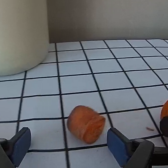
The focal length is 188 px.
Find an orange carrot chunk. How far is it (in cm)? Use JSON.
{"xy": [86, 124], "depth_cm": 15.6}
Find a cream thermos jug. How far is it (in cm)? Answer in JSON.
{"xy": [1, 8], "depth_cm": 20.8}
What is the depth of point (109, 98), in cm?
21.9
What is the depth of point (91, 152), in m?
0.159
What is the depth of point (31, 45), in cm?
25.8
